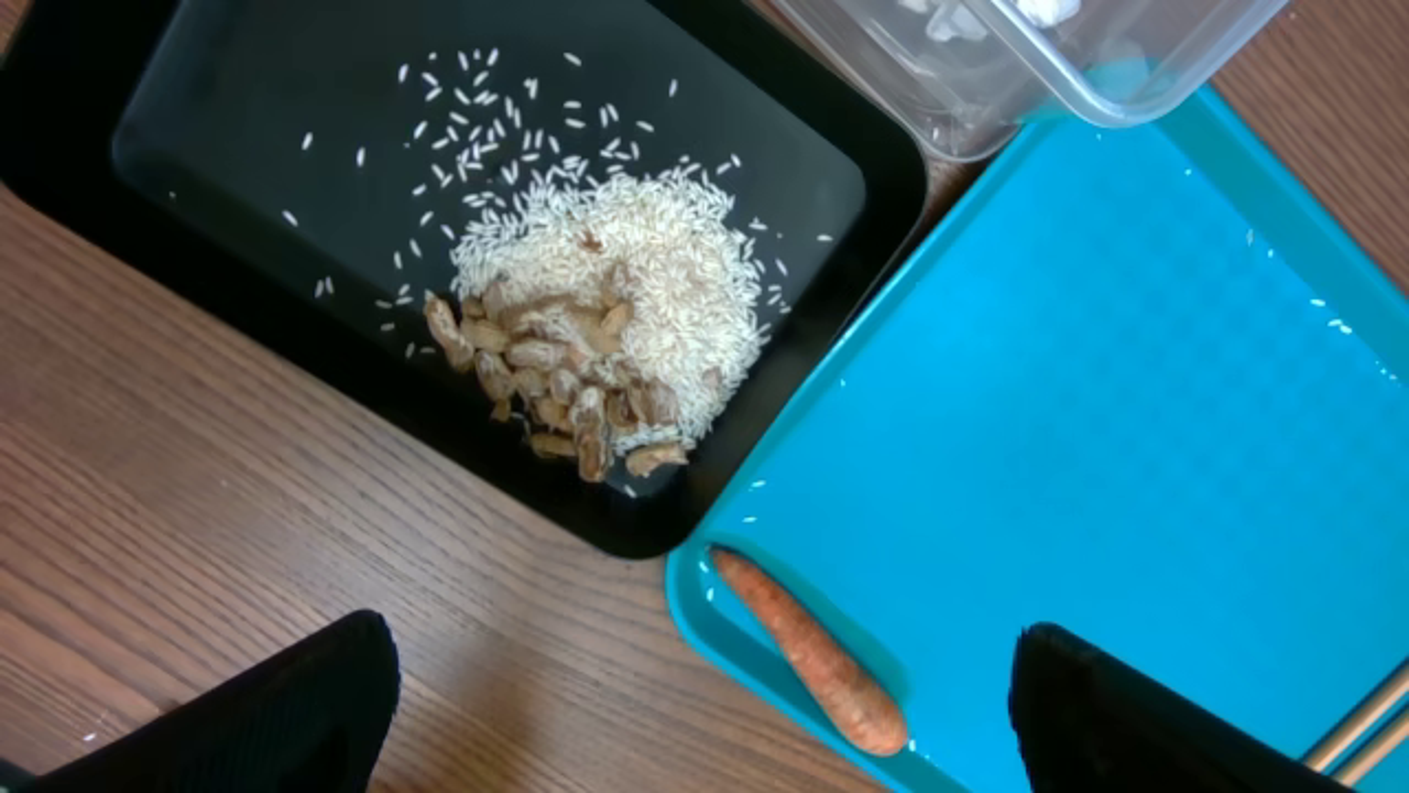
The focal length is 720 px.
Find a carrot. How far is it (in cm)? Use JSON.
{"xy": [859, 705], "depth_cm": 30.6}
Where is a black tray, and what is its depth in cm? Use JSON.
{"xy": [168, 95], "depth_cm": 26.0}
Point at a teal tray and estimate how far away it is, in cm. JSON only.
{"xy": [1084, 448], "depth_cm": 31.5}
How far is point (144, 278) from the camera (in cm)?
27.5
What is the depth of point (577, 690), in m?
0.327
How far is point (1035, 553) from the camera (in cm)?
32.5
